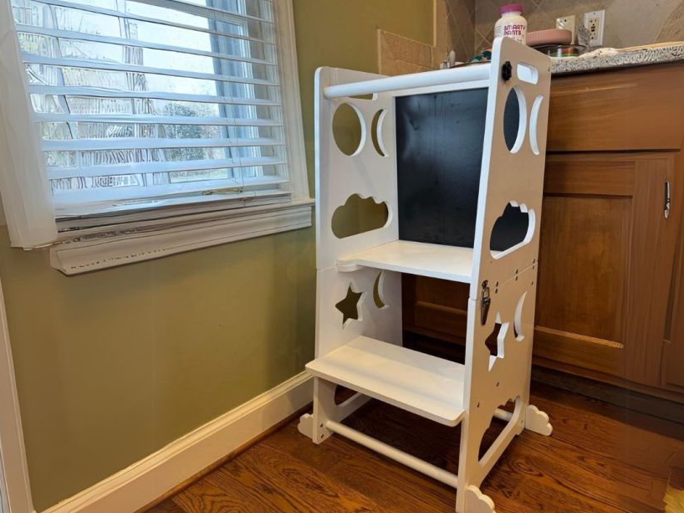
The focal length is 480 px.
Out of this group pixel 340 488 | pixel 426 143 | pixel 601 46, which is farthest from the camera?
pixel 601 46

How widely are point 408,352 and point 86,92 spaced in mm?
956

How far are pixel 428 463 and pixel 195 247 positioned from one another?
77 cm

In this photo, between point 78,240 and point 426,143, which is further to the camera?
point 426,143

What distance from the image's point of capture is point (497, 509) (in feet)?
3.50

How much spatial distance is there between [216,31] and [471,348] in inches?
35.9

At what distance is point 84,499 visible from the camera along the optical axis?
39.5 inches

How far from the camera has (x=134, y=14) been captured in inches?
38.5

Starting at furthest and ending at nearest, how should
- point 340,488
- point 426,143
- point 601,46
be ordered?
point 601,46 → point 426,143 → point 340,488

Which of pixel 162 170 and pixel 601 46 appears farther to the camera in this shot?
pixel 601 46

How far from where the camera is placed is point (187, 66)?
3.57 feet

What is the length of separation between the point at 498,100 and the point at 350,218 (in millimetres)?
701

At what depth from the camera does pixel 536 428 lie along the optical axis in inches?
51.9

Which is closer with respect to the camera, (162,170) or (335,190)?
(162,170)

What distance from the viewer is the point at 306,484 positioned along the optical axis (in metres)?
1.17

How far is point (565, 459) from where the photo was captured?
1.21 meters

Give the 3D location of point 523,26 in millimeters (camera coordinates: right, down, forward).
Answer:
(588, -743, 1533)

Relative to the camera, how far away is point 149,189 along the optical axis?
1029mm

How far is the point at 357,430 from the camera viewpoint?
1.38 metres

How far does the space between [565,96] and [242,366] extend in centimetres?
112

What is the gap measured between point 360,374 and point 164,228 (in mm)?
577

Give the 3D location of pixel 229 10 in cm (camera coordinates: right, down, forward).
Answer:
(-27, -59, 116)

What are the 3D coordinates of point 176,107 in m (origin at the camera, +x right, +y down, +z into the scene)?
(-0.37, -0.33, 1.07)
